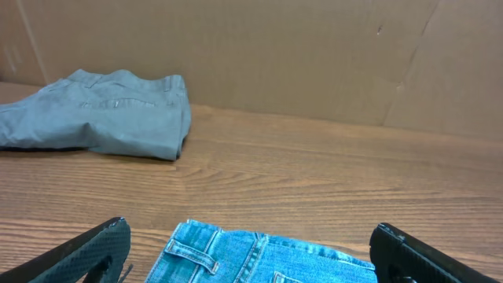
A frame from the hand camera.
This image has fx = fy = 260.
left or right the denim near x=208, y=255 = left
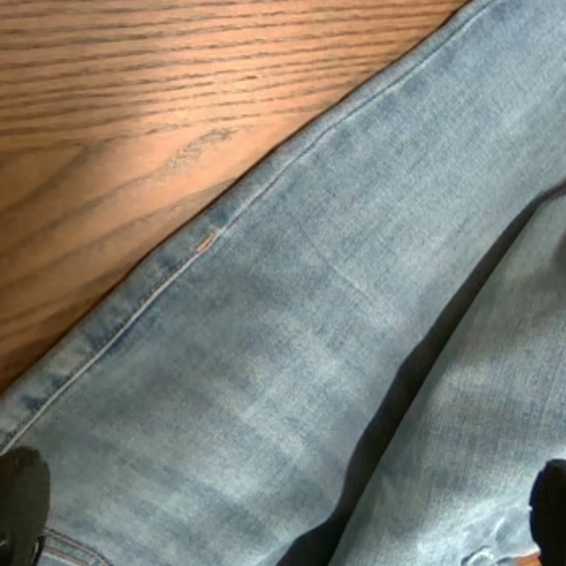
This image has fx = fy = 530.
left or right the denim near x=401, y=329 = right
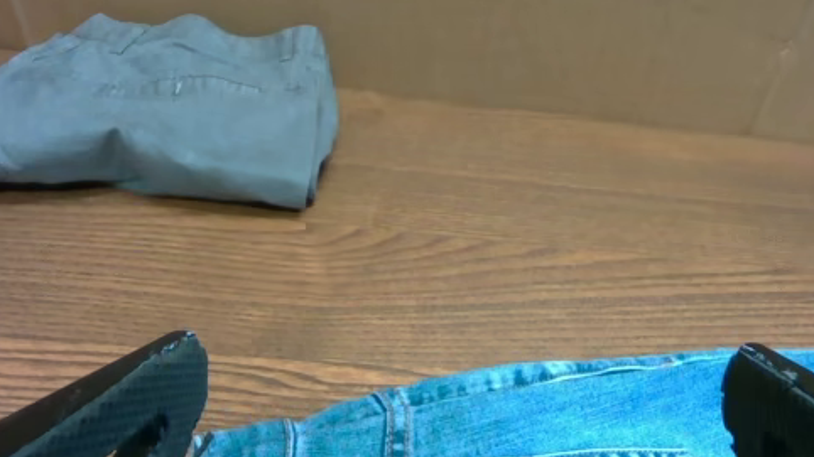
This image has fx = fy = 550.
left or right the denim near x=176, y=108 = left
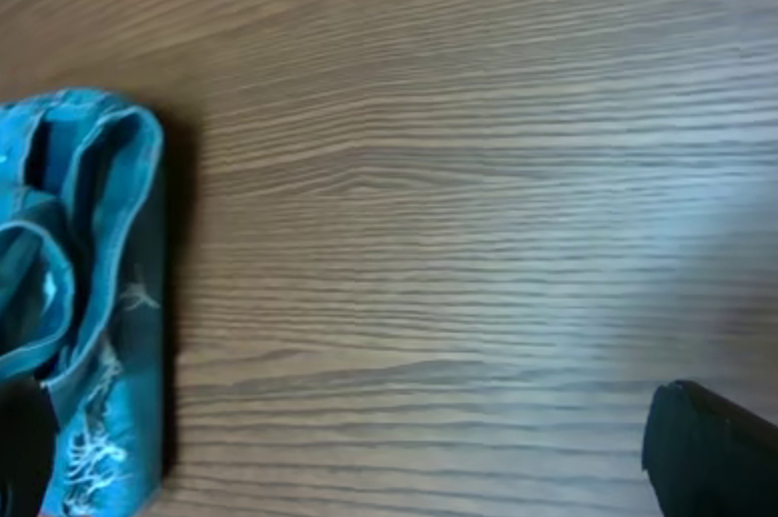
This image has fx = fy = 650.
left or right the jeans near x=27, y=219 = left
